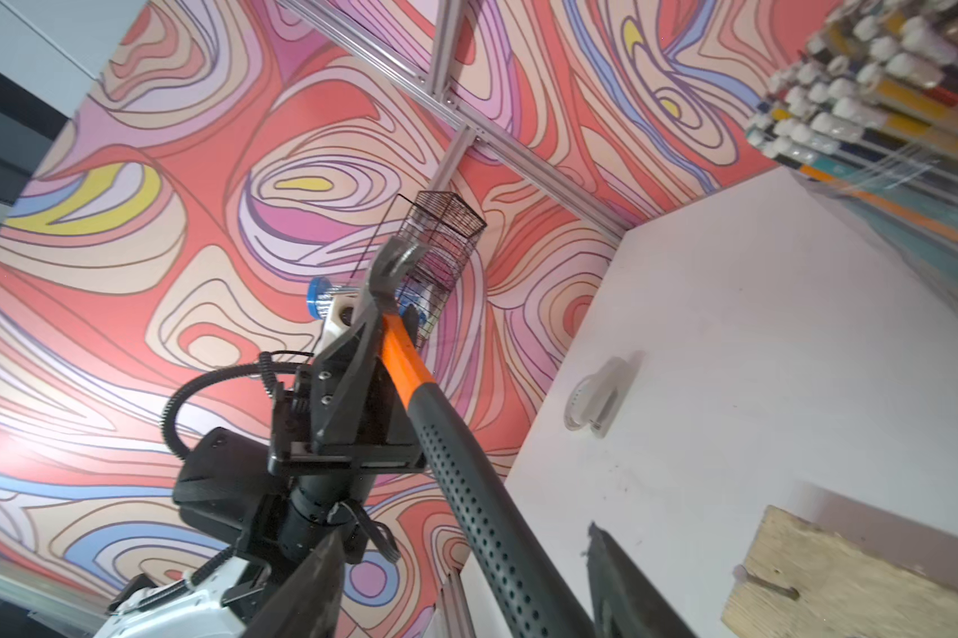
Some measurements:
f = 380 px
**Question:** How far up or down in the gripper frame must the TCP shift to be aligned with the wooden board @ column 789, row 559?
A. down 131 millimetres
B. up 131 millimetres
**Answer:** A

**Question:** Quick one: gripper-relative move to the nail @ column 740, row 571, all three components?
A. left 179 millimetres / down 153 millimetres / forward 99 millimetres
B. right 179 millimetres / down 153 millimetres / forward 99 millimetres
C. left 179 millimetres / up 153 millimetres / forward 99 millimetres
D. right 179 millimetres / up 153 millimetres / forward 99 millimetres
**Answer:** B

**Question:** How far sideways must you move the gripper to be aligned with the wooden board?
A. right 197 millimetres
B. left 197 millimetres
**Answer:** A

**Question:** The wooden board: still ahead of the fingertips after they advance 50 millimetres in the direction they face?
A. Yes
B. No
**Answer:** A

